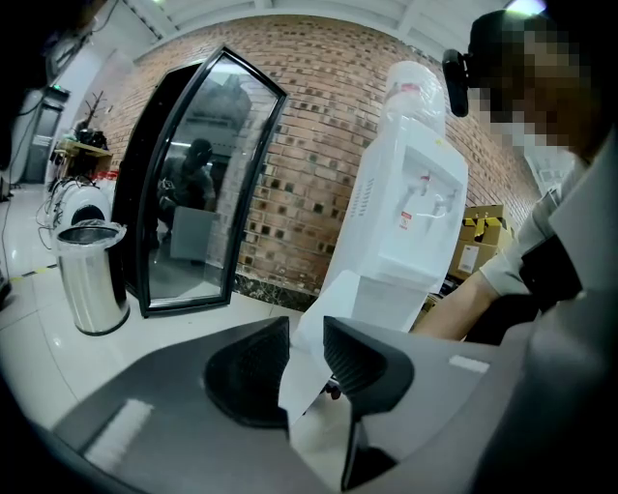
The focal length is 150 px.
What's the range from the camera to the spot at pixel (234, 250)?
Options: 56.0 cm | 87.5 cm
56.0 cm
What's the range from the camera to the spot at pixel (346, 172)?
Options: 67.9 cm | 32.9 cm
67.9 cm
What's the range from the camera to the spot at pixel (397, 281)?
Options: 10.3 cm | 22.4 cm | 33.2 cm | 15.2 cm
33.2 cm
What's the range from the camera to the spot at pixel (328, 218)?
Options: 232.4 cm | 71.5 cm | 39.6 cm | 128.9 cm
71.5 cm
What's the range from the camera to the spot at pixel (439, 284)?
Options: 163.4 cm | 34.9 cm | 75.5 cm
34.9 cm
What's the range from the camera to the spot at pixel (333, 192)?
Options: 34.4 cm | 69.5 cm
69.5 cm
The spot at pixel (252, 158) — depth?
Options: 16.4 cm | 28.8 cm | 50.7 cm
50.7 cm
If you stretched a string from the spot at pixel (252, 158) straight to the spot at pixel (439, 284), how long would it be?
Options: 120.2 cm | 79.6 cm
79.6 cm
